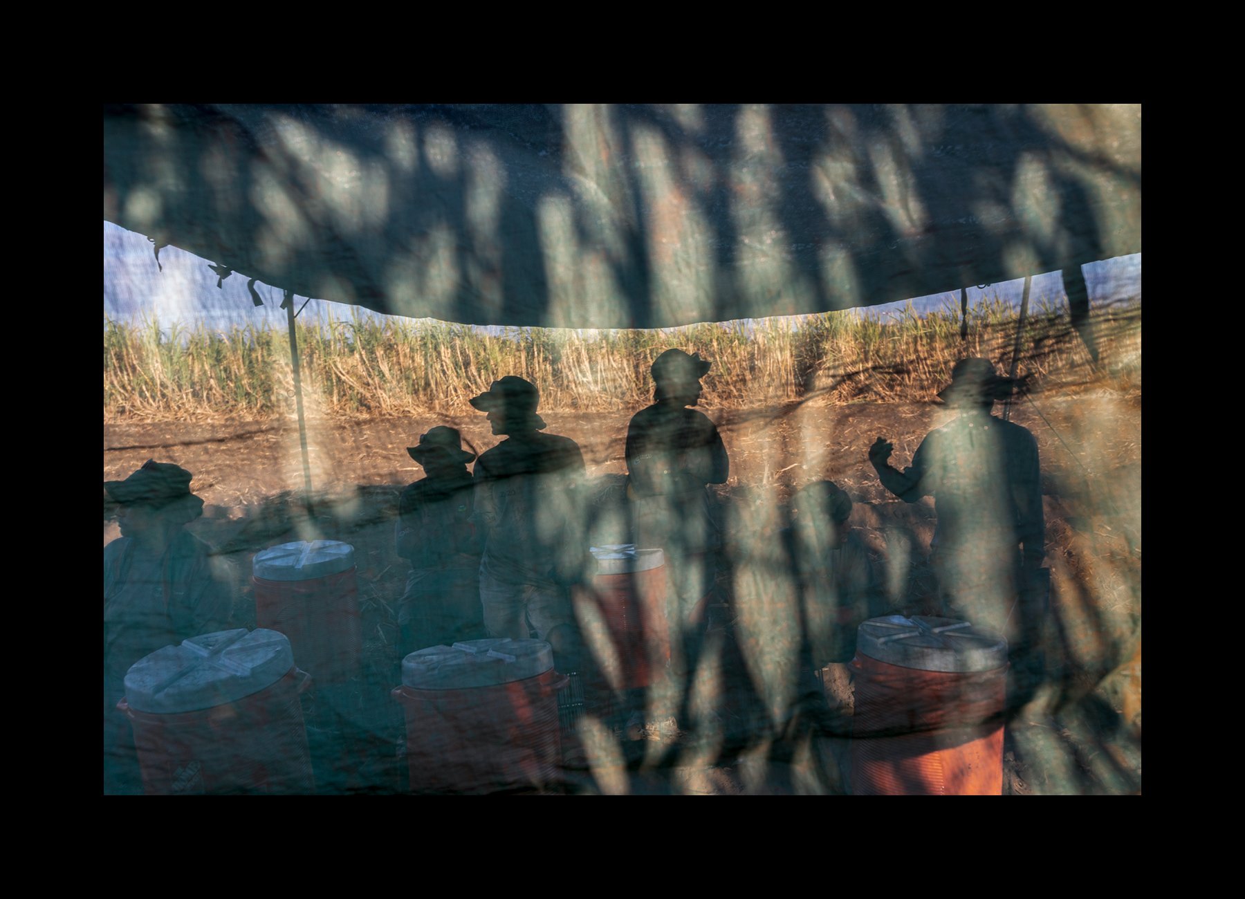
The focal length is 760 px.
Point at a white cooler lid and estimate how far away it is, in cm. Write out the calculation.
Position in the image: (208, 671)
Endpoints: (126, 693), (290, 649)
Span in pixels = √((290 − 126)² + (693 − 649)²) = 170 px
Real span ≈ 45.4 cm
Distance = focal length × real span ÷ span in pixels = 760 × 45.4 ÷ 170 = 203.0 cm
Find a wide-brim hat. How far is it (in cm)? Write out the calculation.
Position in the image: (158, 491)
Endpoints: (105, 480), (202, 499)
Span in pixels = √((202 − 105)² + (499 − 480)²) = 99 px
Real span ≈ 26.6 cm
Distance = focal length × real span ÷ span in pixels = 760 × 26.6 ÷ 99 = 204.2 cm
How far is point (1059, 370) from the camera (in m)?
2.055
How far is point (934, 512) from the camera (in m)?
2.120
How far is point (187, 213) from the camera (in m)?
2.017
